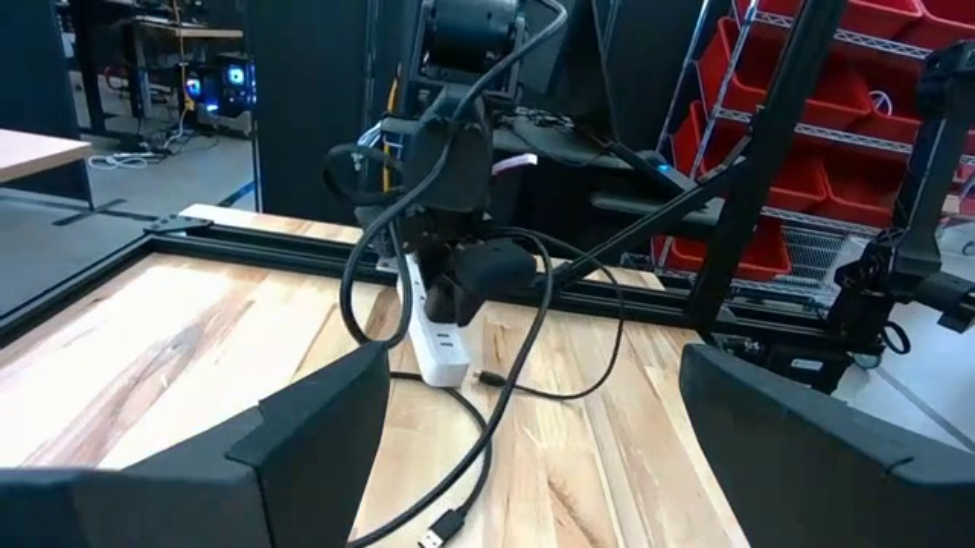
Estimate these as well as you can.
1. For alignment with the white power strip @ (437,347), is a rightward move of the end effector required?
No
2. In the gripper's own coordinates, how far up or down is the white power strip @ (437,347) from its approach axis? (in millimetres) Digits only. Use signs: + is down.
168
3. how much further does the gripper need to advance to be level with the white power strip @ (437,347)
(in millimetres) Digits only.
326
